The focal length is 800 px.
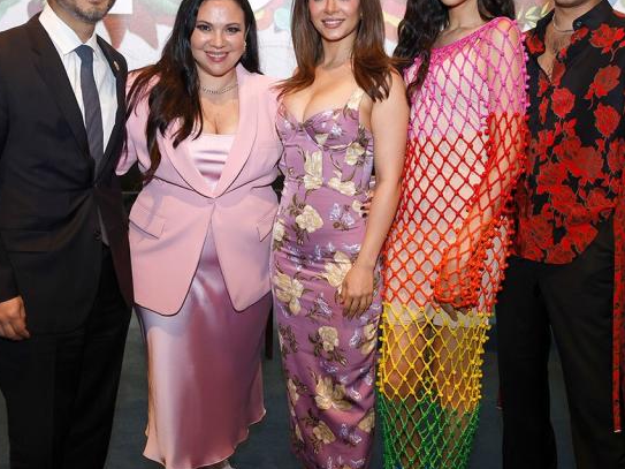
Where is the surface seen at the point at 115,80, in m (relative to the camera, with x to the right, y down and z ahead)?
(-0.53, -0.41, 2.14)

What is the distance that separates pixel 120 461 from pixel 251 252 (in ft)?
3.68

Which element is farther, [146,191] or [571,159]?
[146,191]

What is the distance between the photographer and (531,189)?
2.00 metres

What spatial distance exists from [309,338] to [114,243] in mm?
591

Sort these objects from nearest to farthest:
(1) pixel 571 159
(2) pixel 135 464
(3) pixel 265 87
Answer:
(1) pixel 571 159, (3) pixel 265 87, (2) pixel 135 464

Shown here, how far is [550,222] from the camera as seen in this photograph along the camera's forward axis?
1952 millimetres

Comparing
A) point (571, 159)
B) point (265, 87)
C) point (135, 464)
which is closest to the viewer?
point (571, 159)

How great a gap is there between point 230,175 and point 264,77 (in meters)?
0.32

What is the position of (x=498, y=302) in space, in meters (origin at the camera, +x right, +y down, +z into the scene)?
(0.51, 0.19, 2.17)

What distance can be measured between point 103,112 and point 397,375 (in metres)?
1.05

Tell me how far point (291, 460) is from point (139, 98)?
4.82ft

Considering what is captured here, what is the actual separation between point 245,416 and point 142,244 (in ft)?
2.25

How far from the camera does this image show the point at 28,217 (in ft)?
6.39

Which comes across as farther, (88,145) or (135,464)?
(135,464)

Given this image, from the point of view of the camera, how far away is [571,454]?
9.58ft

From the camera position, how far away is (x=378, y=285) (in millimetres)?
2137

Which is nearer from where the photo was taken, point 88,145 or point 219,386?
point 88,145

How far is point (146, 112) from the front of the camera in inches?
86.3

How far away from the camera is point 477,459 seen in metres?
2.94

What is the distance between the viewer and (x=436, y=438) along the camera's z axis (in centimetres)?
218

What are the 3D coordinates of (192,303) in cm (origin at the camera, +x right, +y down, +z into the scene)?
(-35, 20, 230)

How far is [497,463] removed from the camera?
2.90m
